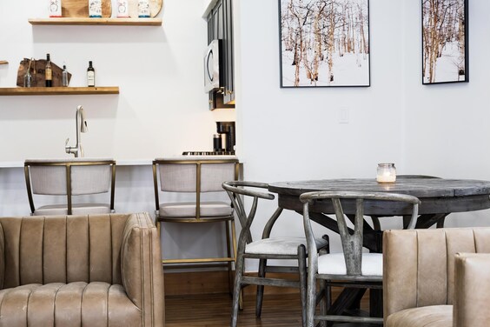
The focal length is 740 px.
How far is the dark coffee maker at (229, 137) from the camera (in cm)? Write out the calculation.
Edge pixels: (227, 121), (227, 152)
True size ≈ 27.5 cm
Size in pixels = 152 - 121 = 31 px
Distance from the camera = focal length * true size / size in pixels = 740 * 27.5 / 31 = 656.5 cm
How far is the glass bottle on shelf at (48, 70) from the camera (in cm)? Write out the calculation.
Edge pixels: (48, 53), (48, 87)
True size ≈ 30.6 cm
Size in pixels = 87 - 53 = 34 px
Distance from the camera = focal length * true size / size in pixels = 740 * 30.6 / 34 = 666.0 cm
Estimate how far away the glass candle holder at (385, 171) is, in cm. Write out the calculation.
Edge pixels: (376, 173), (396, 173)
True size ≈ 10.7 cm
Size in pixels = 396 - 376 = 20 px
Distance from the camera = focal length * true size / size in pixels = 740 * 10.7 / 20 = 395.9 cm
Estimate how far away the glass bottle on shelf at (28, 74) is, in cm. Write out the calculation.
Edge pixels: (29, 59), (29, 87)
True size ≈ 25.5 cm
Size in pixels = 87 - 59 = 28 px
Distance from the camera = focal length * true size / size in pixels = 740 * 25.5 / 28 = 673.9 cm
